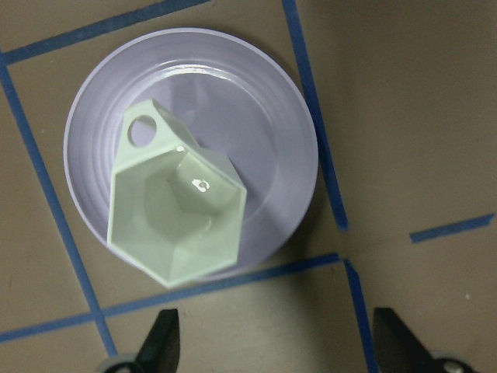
1. Question for the scene: gripper goes 0.08 meters ahead in its facing direction — is the plate located at <288, 133> still beyond it? Return JSON.
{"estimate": true}
2. in my own camera frame should I move up or down so I'm pointing straight at the plate located at <288, 133>
Return JSON.
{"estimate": "up"}
3. Q: lateral offset of the plate located at <288, 133> from the end effector's fingertips. [meters] Round it. Return JSON. Count right as positive.
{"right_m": 0.02}
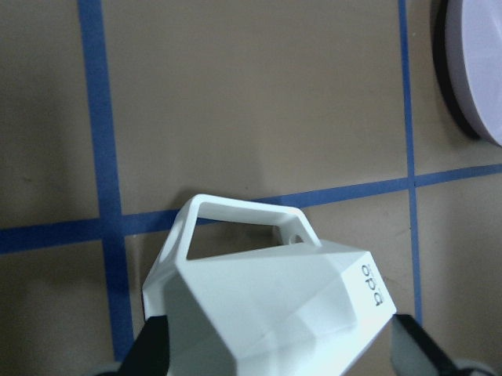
4. in my own camera frame should I move up or down so I'm pointing straight at the cup located at <266, 305>
Return JSON.
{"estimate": "up"}
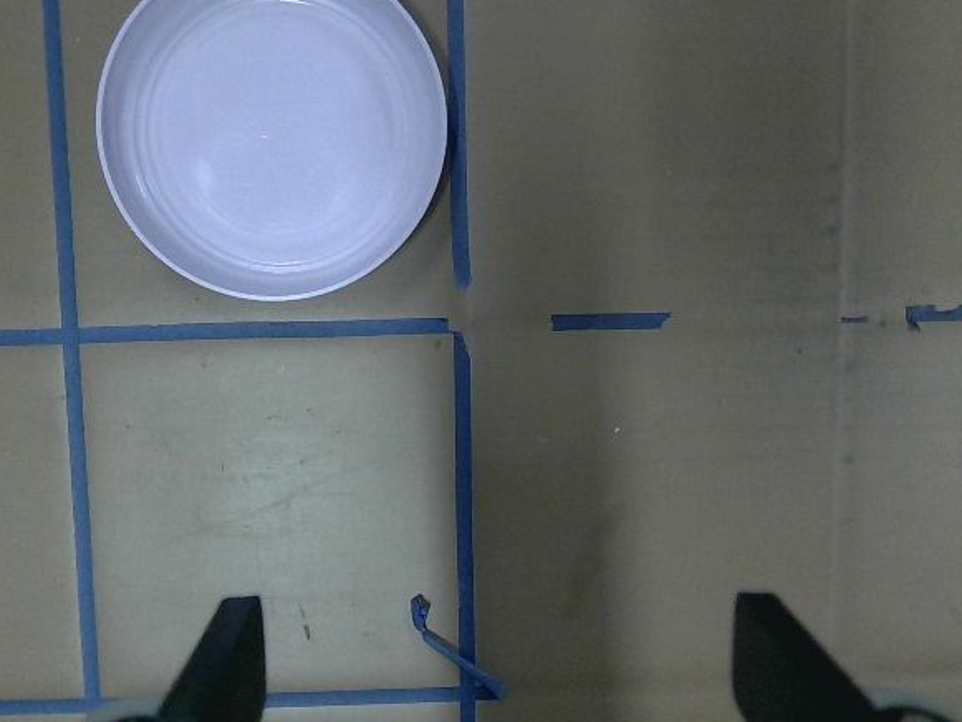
5. in my own camera frame should I move up or down so I'm pointing straight at the lavender plate located at <274, 123>
Return JSON.
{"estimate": "up"}
